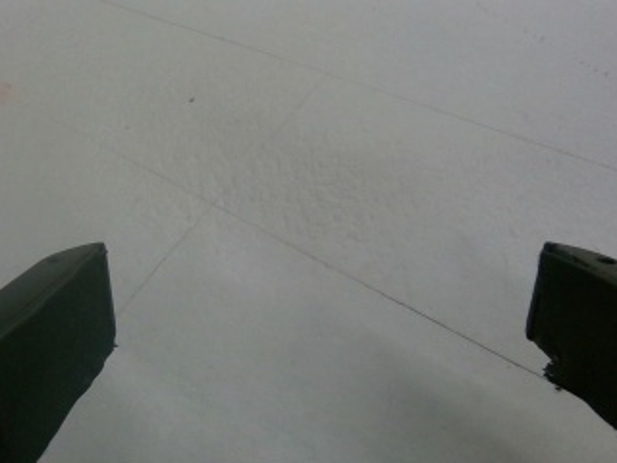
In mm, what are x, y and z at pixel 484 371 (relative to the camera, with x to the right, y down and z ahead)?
(55, 44, 134)

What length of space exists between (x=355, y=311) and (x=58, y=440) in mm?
104

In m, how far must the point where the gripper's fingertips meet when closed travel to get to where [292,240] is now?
0.05

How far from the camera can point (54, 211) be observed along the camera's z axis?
0.17 meters

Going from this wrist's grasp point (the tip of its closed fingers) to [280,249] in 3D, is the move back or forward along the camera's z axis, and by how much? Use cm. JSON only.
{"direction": "forward", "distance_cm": 4.7}

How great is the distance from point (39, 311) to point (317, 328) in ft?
0.31

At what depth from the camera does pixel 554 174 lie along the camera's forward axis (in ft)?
0.57

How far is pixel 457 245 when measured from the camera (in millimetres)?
158

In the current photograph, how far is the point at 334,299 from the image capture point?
0.486ft

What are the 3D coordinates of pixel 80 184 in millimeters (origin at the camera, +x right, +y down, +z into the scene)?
(-103, -21, 181)

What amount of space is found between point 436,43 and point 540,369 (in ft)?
0.54

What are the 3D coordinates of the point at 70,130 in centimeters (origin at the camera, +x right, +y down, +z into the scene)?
(-11.8, -5.0, 20.0)

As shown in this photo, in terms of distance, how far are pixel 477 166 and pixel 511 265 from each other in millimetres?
45

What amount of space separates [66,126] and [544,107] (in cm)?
22.7

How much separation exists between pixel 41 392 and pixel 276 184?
4.94 inches

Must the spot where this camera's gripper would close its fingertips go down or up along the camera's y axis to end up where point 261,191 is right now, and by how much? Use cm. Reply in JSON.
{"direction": "up", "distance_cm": 2.3}

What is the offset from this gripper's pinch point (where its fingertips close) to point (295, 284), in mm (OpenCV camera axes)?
(-6, 13, 39)

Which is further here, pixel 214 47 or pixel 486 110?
pixel 214 47

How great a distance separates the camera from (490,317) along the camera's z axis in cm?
14.3

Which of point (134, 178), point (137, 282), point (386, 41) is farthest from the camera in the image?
point (386, 41)

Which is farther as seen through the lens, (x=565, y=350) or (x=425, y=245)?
(x=425, y=245)

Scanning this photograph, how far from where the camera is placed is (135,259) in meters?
0.16

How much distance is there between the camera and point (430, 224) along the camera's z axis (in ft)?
0.54

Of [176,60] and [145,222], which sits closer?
[145,222]

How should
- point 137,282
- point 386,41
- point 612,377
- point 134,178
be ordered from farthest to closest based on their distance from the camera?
point 386,41
point 134,178
point 137,282
point 612,377

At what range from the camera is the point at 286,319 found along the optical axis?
14.5cm

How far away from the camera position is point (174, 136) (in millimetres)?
194
